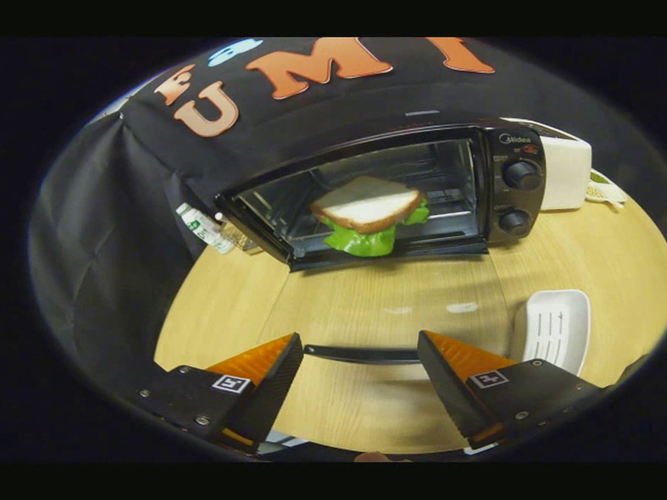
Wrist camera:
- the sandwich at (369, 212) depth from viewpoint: 0.246 m
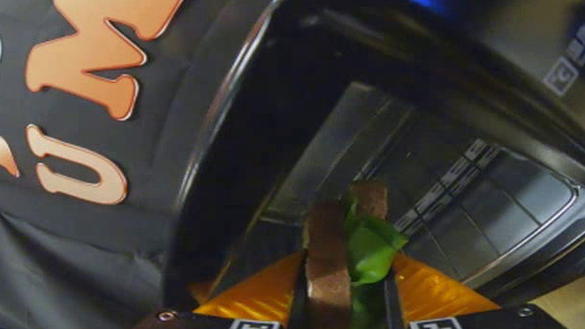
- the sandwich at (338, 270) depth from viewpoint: 0.107 m
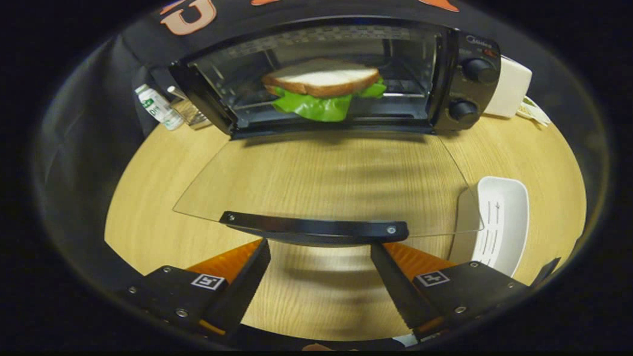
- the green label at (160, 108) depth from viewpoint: 0.437 m
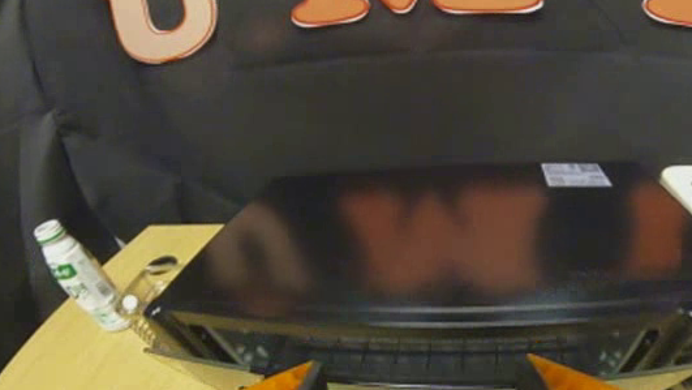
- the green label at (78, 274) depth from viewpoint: 0.545 m
